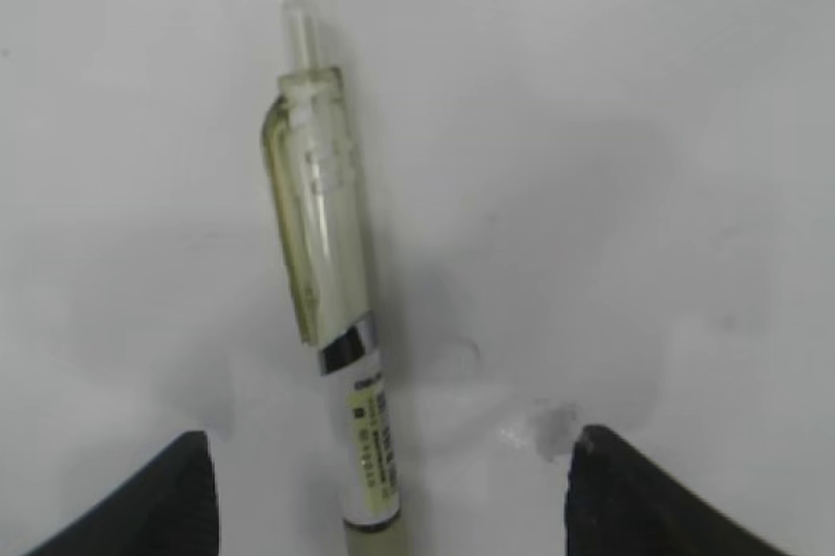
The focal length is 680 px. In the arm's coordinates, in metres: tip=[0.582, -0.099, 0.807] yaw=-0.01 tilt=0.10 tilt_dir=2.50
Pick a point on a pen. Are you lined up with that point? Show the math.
Pen: pixel (339, 375)
Spot straight below the gripper: (390, 426)
Gap right in the image ≈ -0.009 m
Gap up in the image ≈ 0.011 m
Image right, in the arm's axes = (cos(yaw), sin(yaw)) = (cos(-0.01), sin(-0.01)) = (1.000, -0.010)
Image up, in the arm's axes = (-sin(yaw), cos(yaw)) = (0.010, 1.000)
Move = gap right × image right + gap up × image up = -0.009 × (1.000, -0.010) + 0.011 × (0.010, 1.000) = (-0.009, 0.011) m
New position = tip + move = (0.582, -0.099) + (-0.009, 0.011) = (0.573, -0.088) m
Distance to move = √((-0.009)² + 0.011²) = 0.014 m
Lined up (within 0.02 m)? 0.014 < 0.02, so yes
